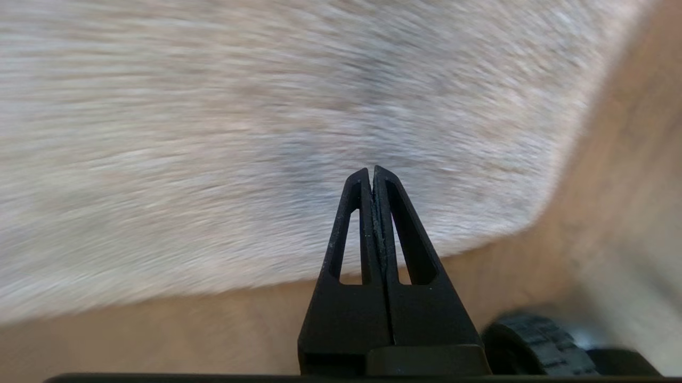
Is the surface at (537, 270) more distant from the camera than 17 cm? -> Yes
